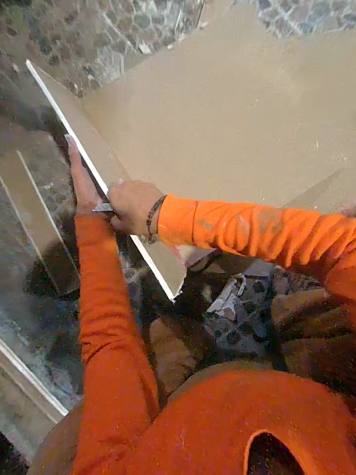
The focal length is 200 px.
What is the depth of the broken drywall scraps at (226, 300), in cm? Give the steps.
Edges: (239, 274), (225, 318)
Physical size ≈ 14.8 cm
Size in pixels = sqrt((239 - 225)^2 + (318 - 274)^2) = 46 px
Distance from the camera = focal length * physical size / size in pixels = 200 * 14.8 / 46 = 64.3 cm
